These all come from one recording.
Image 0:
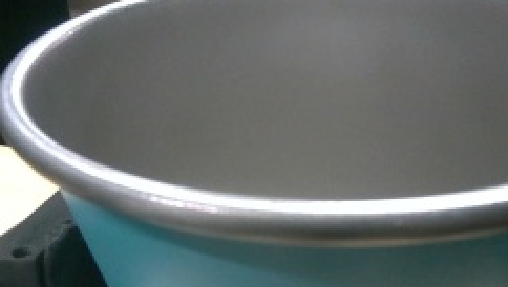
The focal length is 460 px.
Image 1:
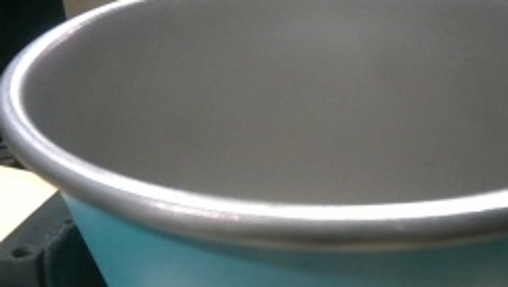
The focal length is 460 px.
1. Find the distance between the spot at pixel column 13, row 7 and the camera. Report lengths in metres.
1.249 metres
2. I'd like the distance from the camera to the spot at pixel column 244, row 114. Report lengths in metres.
0.109 metres
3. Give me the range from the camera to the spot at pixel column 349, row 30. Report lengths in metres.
0.101 metres
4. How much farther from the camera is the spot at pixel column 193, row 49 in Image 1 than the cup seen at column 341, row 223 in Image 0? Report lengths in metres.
0.060 metres
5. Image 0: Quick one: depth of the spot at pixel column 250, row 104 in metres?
0.113 metres
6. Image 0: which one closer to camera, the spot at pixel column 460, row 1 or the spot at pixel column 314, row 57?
the spot at pixel column 460, row 1
